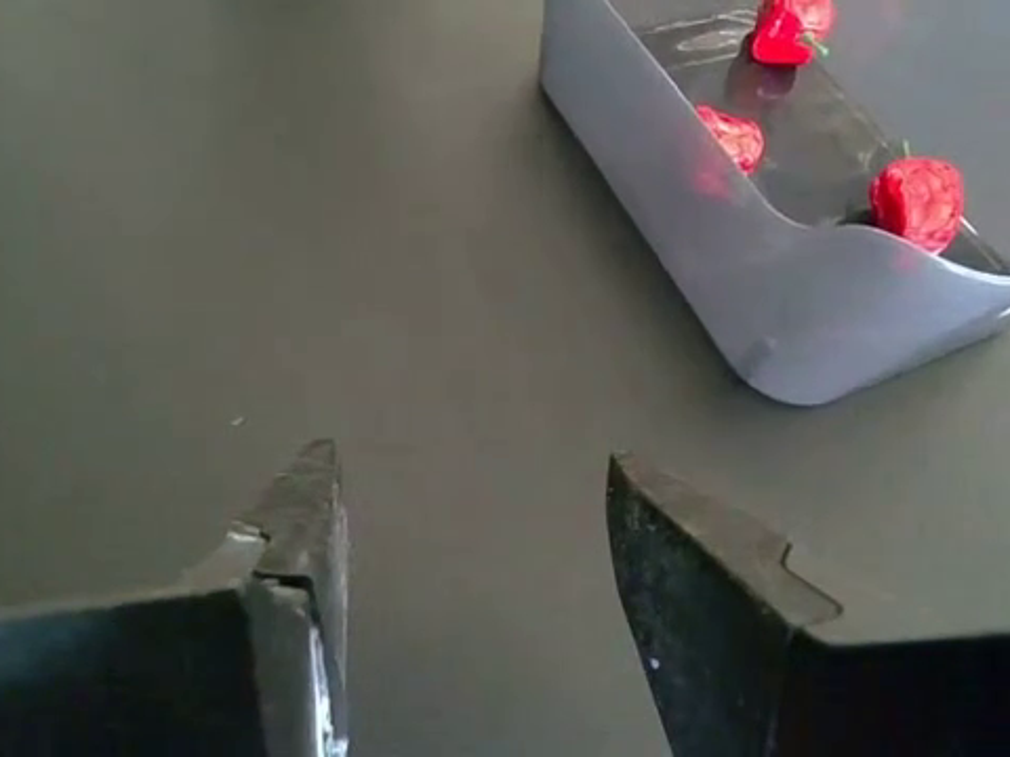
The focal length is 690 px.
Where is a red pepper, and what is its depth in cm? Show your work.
Position in the image: (916, 192)
Edges: (878, 175), (960, 218)
Span in the image = sqrt((960 - 878)**2 + (218 - 175)**2) = 93 px
Real span ~ 3.0 cm
Depth = focal length * real span / span in the image = 690 * 3.0 / 93 = 22.3 cm
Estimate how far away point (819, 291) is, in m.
0.178
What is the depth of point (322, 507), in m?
0.081
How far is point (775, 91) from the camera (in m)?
0.290
